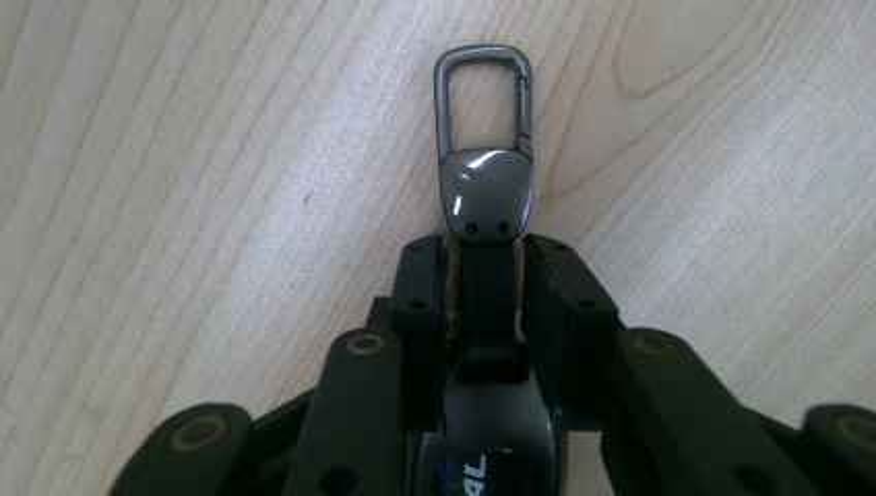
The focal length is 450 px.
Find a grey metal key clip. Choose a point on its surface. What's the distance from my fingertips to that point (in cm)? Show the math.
Where the fingertips would meet: pixel (476, 278), depth ≈ 11.4 cm
Grey metal key clip: pixel (488, 189), depth ≈ 10.0 cm
Ahead = object depth − fingertip depth = 10.0 − 11.4 = -1.4 cm
Right of the fingertips ≈ 0.2 cm
Down from the fingertips ≈ -2.1 cm
Distance = √(ahead² + right² + down²) = √((-1.4)² + 0.2² + (-2.1)²) = 2.5 cm
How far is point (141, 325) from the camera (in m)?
0.117
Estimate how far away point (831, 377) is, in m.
0.118
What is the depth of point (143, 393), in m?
0.122
